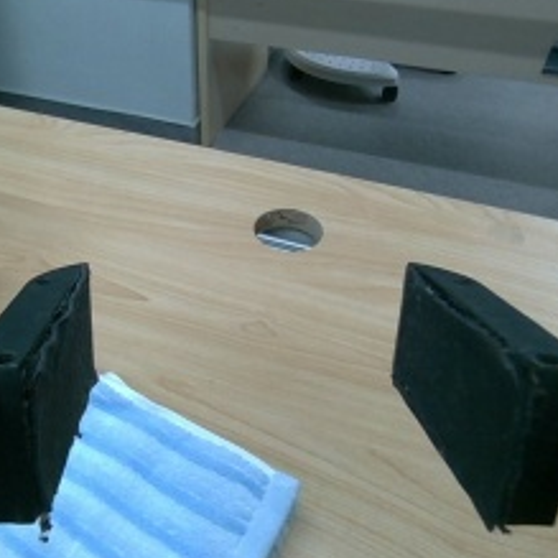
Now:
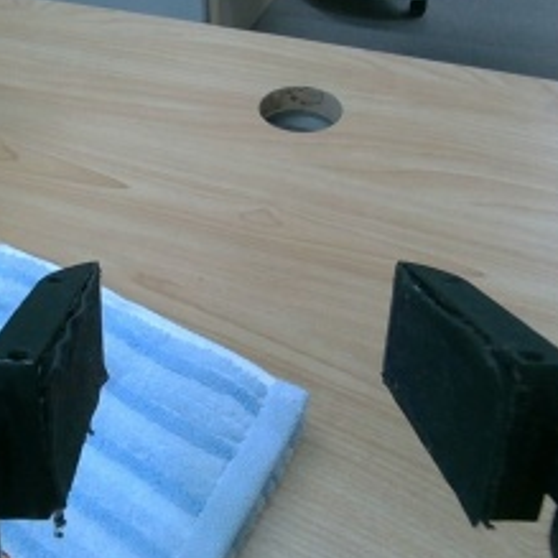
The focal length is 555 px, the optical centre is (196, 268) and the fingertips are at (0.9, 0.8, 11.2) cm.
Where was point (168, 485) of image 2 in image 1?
[195, 555]
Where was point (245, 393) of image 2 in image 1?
[253, 482]
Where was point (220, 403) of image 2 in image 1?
[233, 490]
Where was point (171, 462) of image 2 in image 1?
[197, 537]
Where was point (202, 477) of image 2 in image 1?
[221, 549]
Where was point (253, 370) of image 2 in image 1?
[258, 464]
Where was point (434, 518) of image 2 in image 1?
out of view
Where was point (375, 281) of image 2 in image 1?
[352, 384]
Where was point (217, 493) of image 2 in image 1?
out of view
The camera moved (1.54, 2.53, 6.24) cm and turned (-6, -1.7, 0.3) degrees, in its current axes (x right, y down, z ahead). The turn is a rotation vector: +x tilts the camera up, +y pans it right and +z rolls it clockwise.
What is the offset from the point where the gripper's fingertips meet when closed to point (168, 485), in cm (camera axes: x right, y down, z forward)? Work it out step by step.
Match in image 1: (195, 555)
Lens distortion: small
Corrected for the turn = (195, 555) rotated by (6, 1.7, -0.3) degrees = (212, 485)
Disparity in x = 212 − 168 = 44 px
Pixels from centre = 212 − 196 = 16 px
Depth = (focal length × move right − pixels from centre × move ahead) ÷ disparity = (555 × 1.54 − 16 × 6.24) ÷ 44 = (854.7 − 99.84) ÷ 44 = 754.86 ÷ 44 = 17.2 cm
Right of the camera = (x − centre x) × depth ÷ focal length = (168 − 196) × 17.2 ÷ 555 = -0.9 cm
Down from the camera = (y − centre y) × depth ÷ focal length = (485 − 268) × 17.2 ÷ 555 = 6.7 cm
From the fingertips = (right, down, depth) − fingertips = (-0.9, 6.7, 17.2) − (0.9, 0.8, 11.2) = (-1.8, 5.9, 6.0) cm
Would closing now pinch that exact spot? no
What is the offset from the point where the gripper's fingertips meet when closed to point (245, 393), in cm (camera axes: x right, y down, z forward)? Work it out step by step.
Match in image 1: (253, 482)
Lens distortion: small
Corrected for the turn = (253, 482) rotated by (6, 1.7, -0.3) degrees = (268, 418)
Disparity in y = 418 − 393 = 25 px
Pixels from centre = 418 − 268 = 150 px
Depth = (focal length × move down − pixels from centre × move ahead) ÷ disparity = (555 × 2.53 − 150 × 6.24) ÷ 25 = (1404.15 − 936) ÷ 25 = 468.15 ÷ 25 = 18.7 cm
Right of the camera = (x − centre x) × depth ÷ focal length = (245 − 196) × 18.7 ÷ 555 = 1.7 cm
Down from the camera = (y − centre y) × depth ÷ focal length = (393 − 268) × 18.7 ÷ 555 = 4.2 cm
From the fingertips = (right, down, depth) − fingertips = (1.7, 4.2, 18.7) − (0.9, 0.8, 11.2) = (0.8, 3.4, 7.5) cm
Would closing now pinch that exact spot? no
